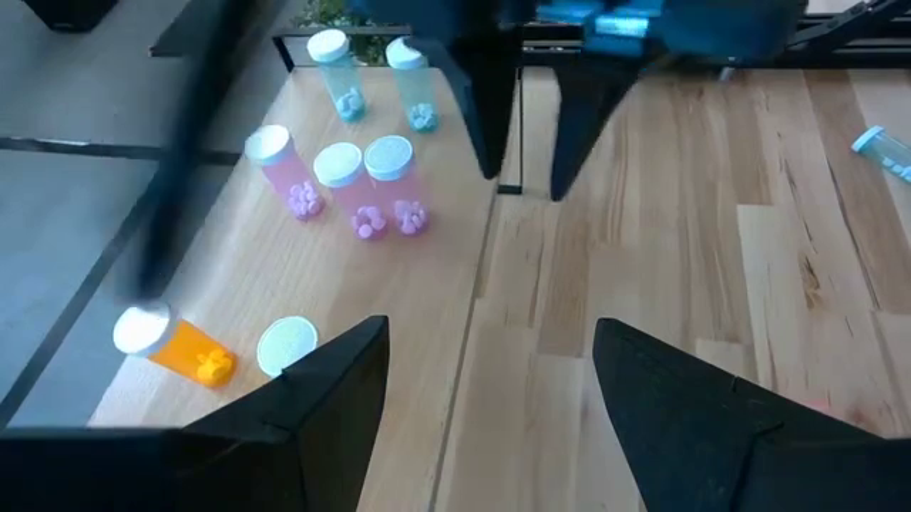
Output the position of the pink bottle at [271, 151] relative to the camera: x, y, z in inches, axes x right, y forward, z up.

(-4.2, 10.2, 2.4)

